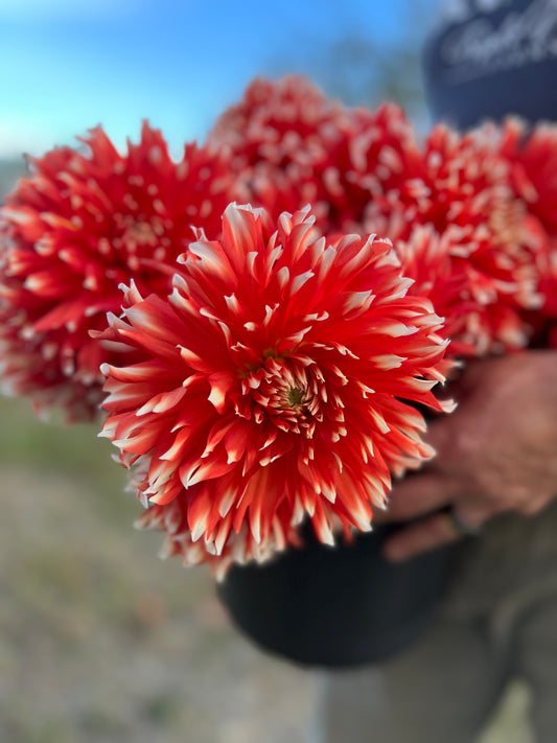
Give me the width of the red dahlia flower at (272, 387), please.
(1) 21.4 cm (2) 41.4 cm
(1)
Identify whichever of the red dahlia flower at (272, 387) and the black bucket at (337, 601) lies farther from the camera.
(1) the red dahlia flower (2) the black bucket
(2)
